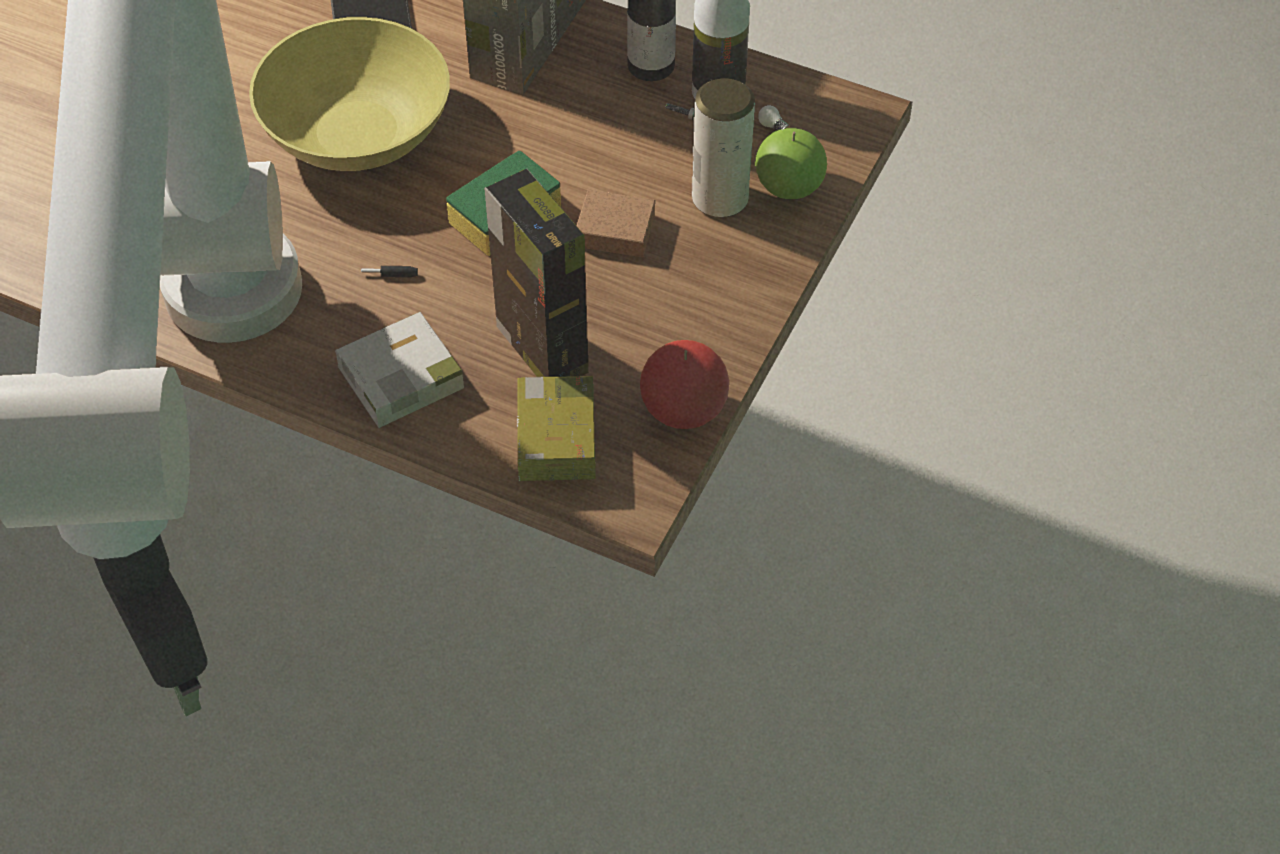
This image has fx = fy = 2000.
closest between the spot at (1004,530) and the plug at (394,271): The plug at (394,271)
larger camera distance the spot at (729,793) or the spot at (182,329): The spot at (729,793)
the box at (399,369) to the plug at (394,271) straight line: 0.13 m
camera distance difference the box at (399,369) vs the spot at (57,147): 0.42 m
farther item, the spot at (1143,433) vs the spot at (715,39): The spot at (1143,433)
estimated depth of the spot at (577,49): 2.00 m
the spot at (182,329)–the spot at (577,49) distance: 0.50 m
